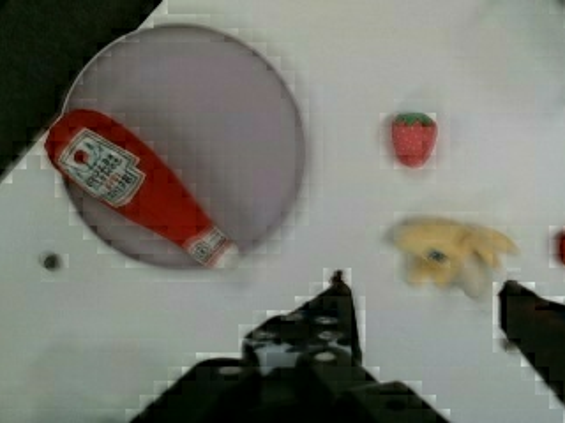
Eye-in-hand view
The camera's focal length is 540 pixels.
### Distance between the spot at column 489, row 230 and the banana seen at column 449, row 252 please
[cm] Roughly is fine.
5 centimetres

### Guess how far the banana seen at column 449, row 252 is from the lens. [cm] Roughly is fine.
56 centimetres

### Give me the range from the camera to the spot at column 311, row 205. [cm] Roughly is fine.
57 centimetres

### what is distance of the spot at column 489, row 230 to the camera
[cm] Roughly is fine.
56 centimetres

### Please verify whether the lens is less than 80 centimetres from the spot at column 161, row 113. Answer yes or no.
Yes

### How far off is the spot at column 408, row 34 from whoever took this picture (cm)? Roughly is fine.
57 centimetres

